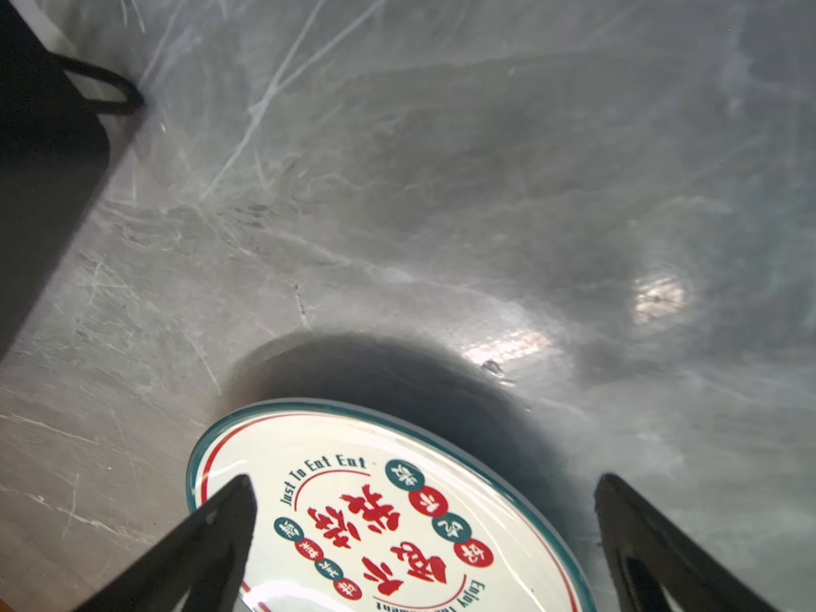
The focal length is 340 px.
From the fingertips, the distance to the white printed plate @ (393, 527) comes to 10 centimeters.
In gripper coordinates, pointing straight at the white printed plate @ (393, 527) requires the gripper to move down.
